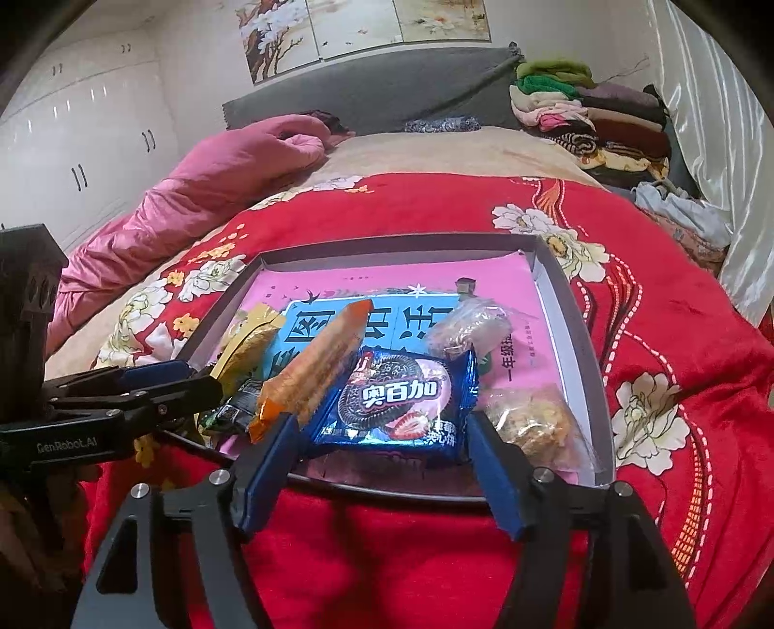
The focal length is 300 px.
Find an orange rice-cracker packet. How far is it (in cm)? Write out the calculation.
Position in the image: (314, 368)
Opposite edges: (293, 358), (332, 384)
Span in pixels = √((332 - 293)² + (384 - 358)²) = 47 px
True span ≈ 2.3 cm
Distance = focal length · true span / span in pixels = 300 · 2.3 / 47 = 14.7 cm
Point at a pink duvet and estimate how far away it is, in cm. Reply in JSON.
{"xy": [232, 164], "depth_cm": 58.7}
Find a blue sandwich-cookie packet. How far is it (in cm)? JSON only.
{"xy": [401, 402], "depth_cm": 12.4}
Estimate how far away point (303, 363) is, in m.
0.140
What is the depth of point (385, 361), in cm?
14.1
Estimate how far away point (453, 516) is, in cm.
11.3
